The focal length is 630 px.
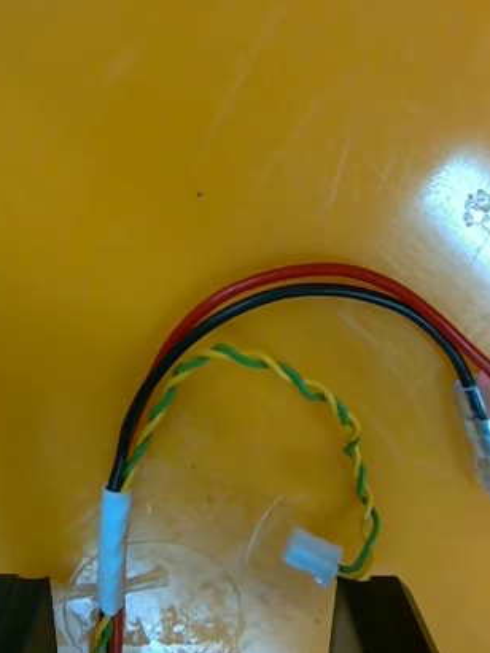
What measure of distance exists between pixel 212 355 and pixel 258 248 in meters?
0.018

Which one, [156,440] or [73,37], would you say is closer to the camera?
[73,37]

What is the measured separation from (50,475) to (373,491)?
54 millimetres

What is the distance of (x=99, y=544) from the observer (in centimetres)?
10.5

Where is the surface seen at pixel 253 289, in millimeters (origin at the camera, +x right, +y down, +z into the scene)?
(1, -6, 95)

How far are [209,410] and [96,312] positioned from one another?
24 mm

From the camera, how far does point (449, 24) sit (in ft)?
0.281

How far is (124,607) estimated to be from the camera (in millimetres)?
112

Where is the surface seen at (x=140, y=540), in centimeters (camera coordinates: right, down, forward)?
(-1.8, 3.7, 10.8)

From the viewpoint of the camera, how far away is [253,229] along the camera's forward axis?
0.092 metres

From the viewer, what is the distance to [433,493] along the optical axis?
0.365ft

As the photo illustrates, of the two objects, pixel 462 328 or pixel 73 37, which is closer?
pixel 73 37

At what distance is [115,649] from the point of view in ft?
0.372

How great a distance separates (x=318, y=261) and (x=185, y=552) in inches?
2.17

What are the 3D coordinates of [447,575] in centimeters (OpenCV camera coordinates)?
(3.6, 4.5, 11.8)

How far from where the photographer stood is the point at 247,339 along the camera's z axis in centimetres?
9.8

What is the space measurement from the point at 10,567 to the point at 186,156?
7.6 cm

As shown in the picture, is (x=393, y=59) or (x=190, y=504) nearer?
(x=393, y=59)

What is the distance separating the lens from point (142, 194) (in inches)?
3.49

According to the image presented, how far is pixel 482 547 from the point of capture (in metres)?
0.116
